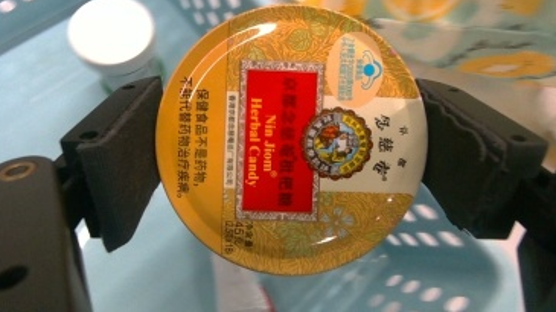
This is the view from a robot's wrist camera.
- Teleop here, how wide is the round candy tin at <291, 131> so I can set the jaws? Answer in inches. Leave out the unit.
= 2.5
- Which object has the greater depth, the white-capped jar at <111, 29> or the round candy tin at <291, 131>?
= white-capped jar
